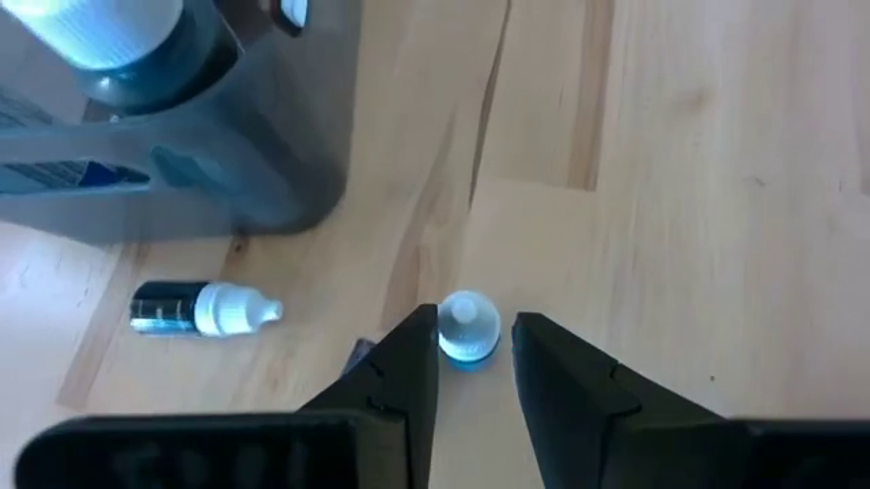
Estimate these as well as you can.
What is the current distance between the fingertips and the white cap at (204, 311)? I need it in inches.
3
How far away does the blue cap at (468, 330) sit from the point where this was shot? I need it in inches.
4
